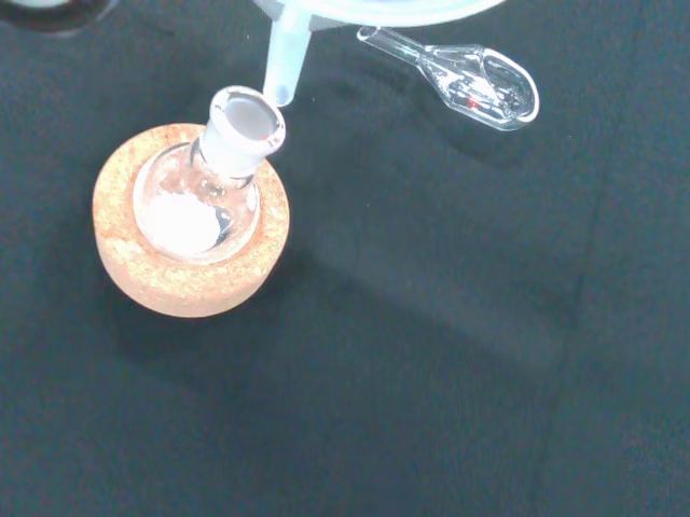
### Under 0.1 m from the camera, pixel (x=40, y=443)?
No

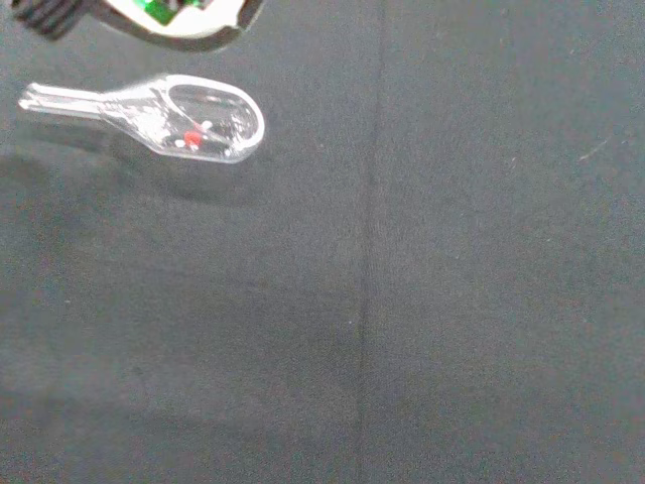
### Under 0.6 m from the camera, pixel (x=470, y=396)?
Yes

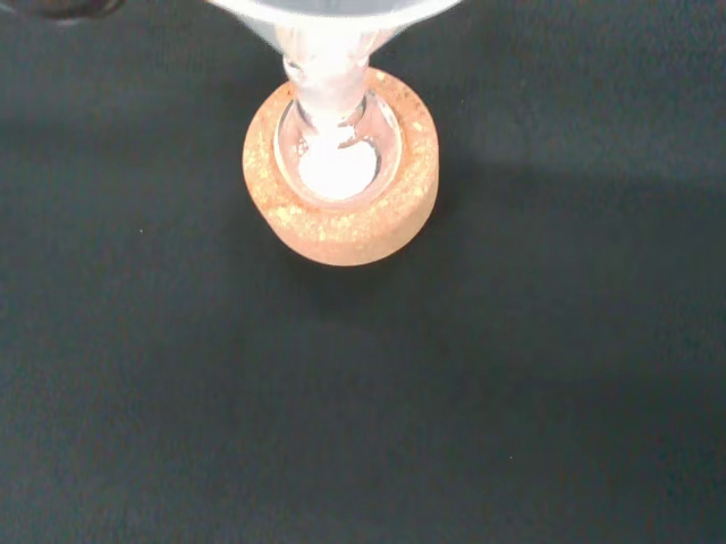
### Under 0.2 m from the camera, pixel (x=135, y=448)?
No

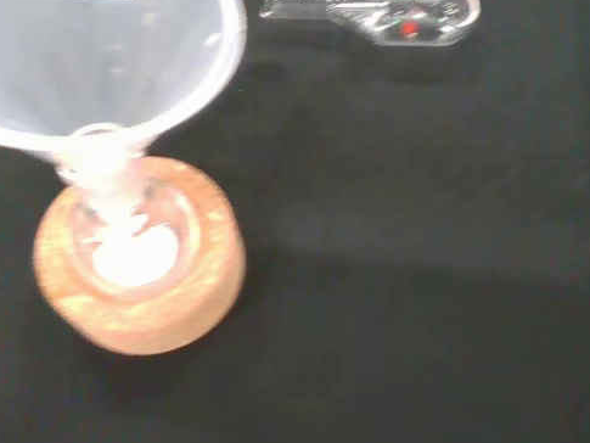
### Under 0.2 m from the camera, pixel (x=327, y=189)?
No

